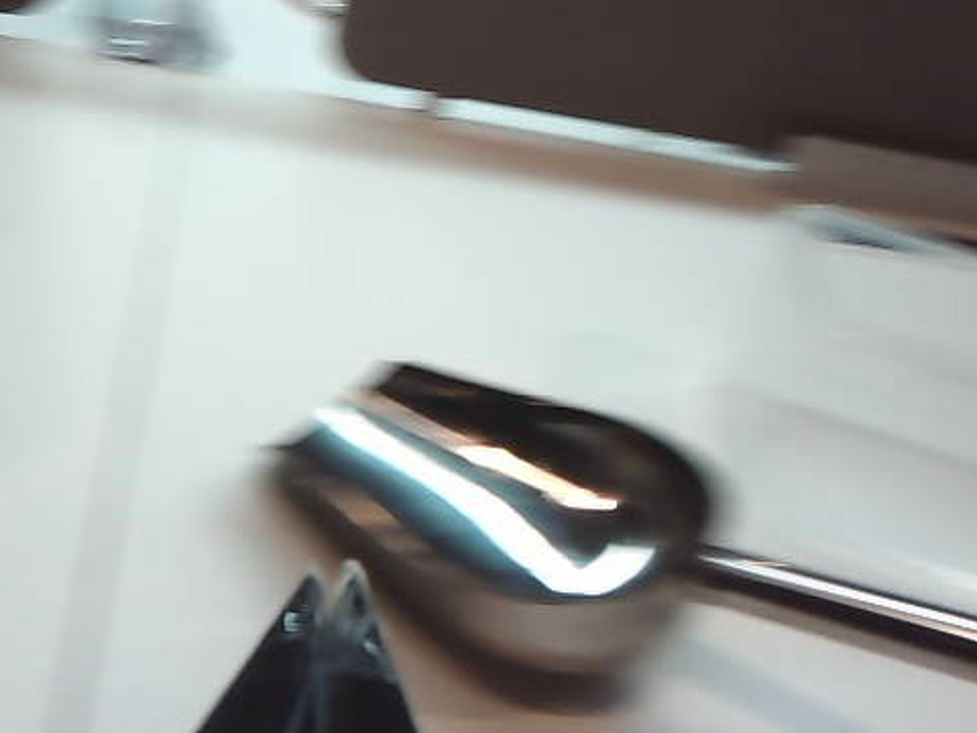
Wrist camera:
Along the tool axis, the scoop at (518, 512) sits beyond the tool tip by 7cm.
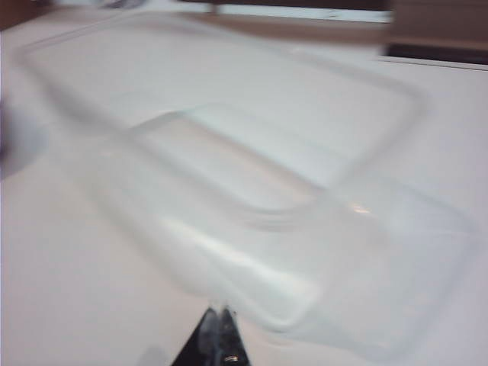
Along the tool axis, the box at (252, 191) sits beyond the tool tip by 18cm.
